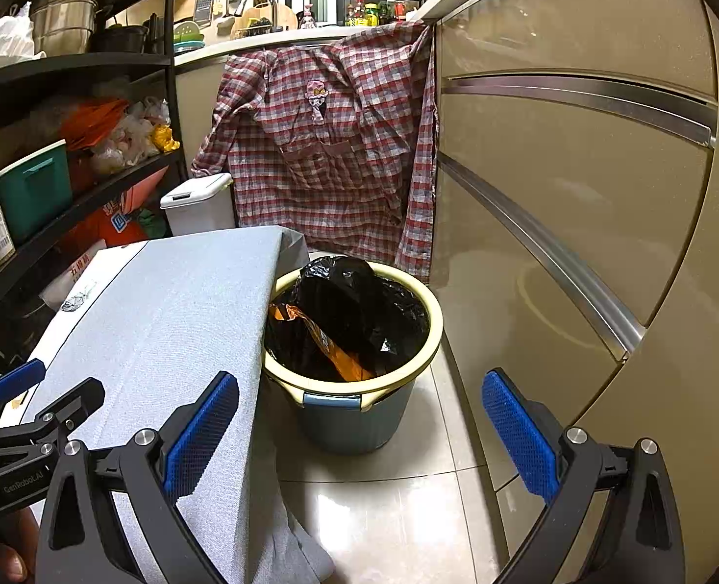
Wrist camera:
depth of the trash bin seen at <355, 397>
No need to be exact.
About 321 mm
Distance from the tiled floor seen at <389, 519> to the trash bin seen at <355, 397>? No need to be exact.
About 299 mm
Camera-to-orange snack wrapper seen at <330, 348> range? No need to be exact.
About 486 mm
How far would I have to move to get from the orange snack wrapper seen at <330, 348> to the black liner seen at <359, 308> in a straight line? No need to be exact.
About 81 mm
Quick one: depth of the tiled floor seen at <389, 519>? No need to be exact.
About 412 mm
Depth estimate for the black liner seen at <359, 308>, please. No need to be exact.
About 496 mm
